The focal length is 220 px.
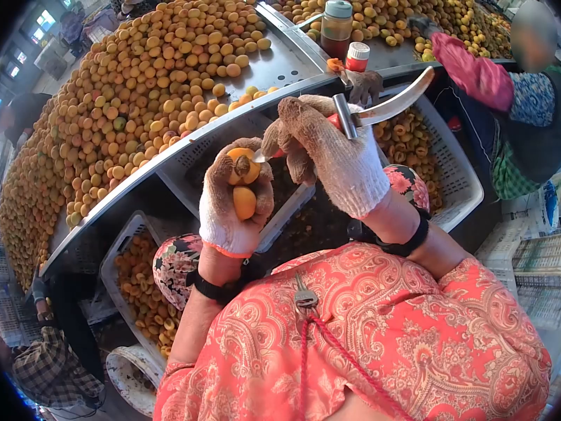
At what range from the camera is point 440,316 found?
0.441ft

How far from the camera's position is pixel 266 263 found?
81.5 centimetres

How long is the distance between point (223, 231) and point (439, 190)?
2.944ft

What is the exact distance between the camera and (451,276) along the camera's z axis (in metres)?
0.19

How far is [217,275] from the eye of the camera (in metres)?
0.24

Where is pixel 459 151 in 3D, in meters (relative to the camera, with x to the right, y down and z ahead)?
(0.654, -0.217, 0.564)

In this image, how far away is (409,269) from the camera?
0.641 feet

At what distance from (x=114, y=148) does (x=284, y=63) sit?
0.56 meters

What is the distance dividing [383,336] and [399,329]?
18 millimetres

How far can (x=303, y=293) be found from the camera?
23.0 centimetres

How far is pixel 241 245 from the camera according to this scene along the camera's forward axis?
0.25m

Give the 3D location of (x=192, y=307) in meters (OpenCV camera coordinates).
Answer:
(-0.120, 0.130, 0.250)

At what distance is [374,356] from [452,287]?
0.13 meters

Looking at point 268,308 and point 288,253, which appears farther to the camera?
point 288,253

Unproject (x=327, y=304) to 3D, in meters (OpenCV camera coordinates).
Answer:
(0.047, 0.097, 0.203)

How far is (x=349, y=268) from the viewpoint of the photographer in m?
0.22

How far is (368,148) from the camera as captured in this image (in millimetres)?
155

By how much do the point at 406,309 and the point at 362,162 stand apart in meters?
0.14

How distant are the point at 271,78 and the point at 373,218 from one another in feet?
1.63
